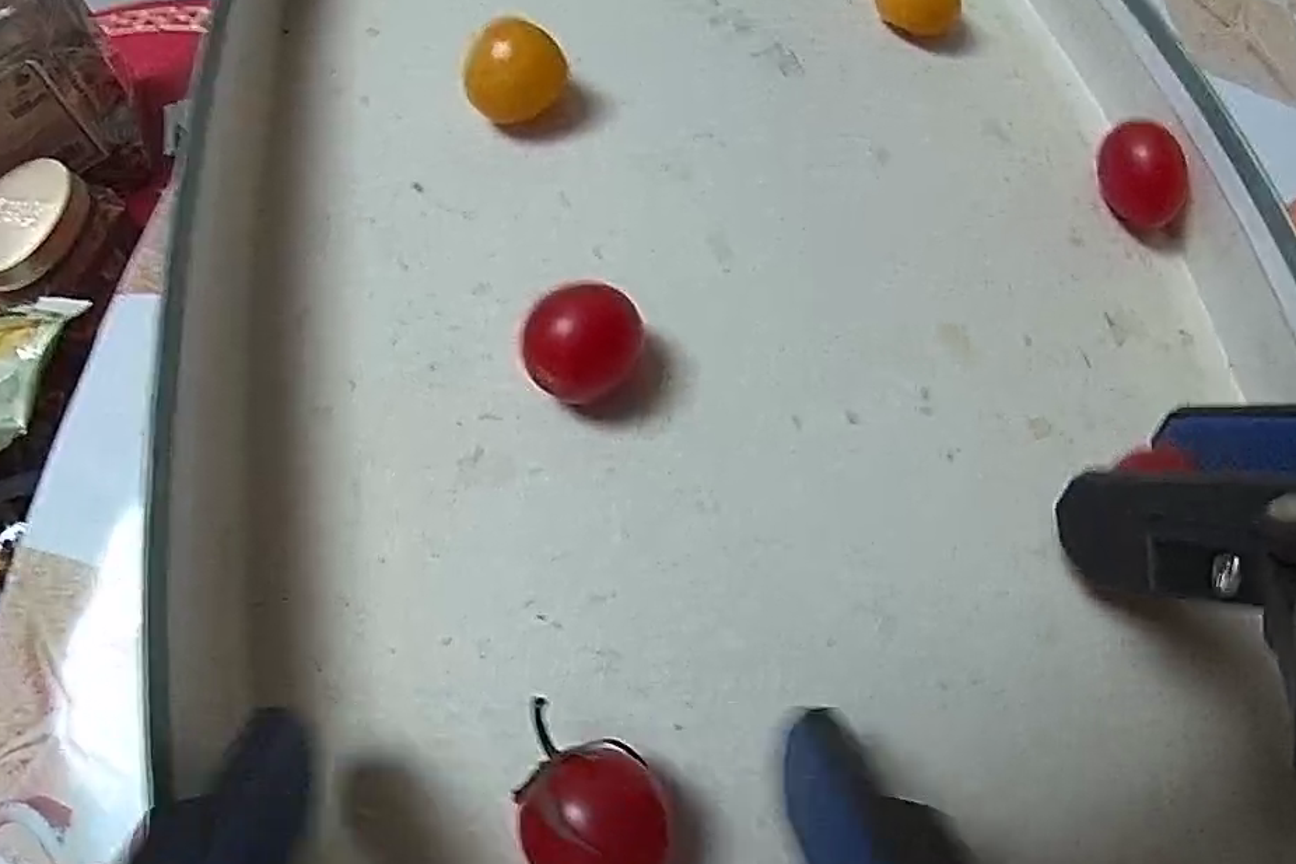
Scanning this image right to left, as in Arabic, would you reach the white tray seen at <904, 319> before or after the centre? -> before
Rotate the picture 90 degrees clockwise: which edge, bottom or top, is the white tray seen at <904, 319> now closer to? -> bottom
